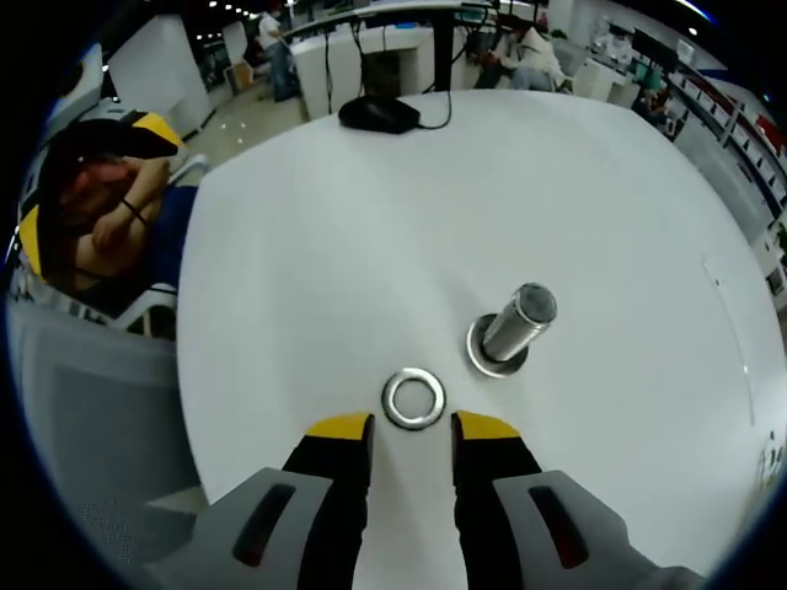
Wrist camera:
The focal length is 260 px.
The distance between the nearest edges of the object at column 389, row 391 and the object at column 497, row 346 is 2.1 centimetres.
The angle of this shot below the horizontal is 62°.
